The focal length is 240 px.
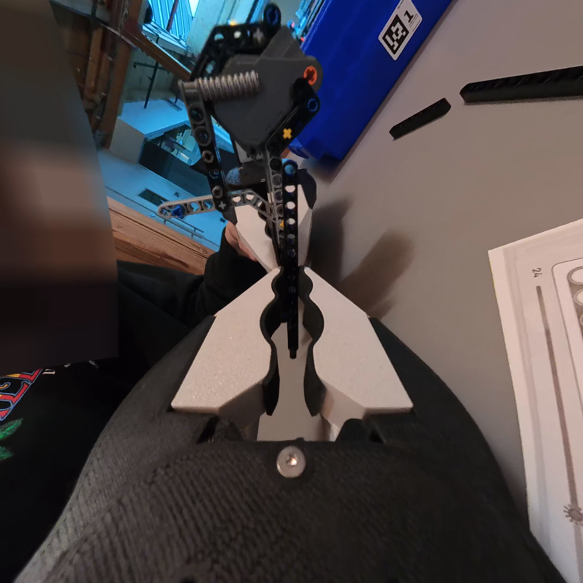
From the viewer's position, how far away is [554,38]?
0.134 meters

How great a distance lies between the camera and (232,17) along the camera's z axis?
4.658m

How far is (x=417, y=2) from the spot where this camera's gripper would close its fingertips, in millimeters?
319

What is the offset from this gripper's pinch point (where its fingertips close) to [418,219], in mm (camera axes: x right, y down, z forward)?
(84, -33, 8)

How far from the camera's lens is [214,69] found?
0.325 ft

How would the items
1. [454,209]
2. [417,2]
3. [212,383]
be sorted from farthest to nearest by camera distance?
[417,2]
[454,209]
[212,383]

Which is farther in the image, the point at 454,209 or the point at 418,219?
the point at 418,219

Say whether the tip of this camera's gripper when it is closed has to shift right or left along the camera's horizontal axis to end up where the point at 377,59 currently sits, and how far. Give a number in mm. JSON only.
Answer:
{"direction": "right", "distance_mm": 93}

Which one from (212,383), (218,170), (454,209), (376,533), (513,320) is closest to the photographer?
(376,533)

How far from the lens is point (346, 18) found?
9.41 inches

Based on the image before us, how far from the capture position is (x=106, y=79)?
3827 mm

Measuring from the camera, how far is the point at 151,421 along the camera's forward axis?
0.060 m

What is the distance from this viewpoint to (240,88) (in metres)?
0.097

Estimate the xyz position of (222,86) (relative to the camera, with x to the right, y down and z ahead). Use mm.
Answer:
(-27, -80, 96)

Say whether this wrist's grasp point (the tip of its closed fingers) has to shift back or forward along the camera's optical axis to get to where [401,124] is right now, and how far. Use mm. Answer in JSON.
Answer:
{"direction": "forward", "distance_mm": 64}

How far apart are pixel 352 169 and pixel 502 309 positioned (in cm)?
23.4

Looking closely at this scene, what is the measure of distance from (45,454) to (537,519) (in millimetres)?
332

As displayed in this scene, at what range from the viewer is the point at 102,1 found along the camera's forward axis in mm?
3264

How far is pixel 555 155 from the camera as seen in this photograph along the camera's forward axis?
108mm

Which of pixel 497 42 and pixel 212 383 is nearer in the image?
pixel 212 383

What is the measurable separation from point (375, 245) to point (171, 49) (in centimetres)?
630.1

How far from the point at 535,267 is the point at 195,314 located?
388mm

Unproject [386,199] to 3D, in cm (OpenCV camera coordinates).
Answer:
(7.8, -7.6, 20.1)

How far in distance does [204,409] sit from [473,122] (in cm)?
21.9

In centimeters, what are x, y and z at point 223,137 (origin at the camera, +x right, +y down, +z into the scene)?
(-126.2, -285.2, 452.7)

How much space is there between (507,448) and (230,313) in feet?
0.348

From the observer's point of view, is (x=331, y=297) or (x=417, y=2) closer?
(x=331, y=297)
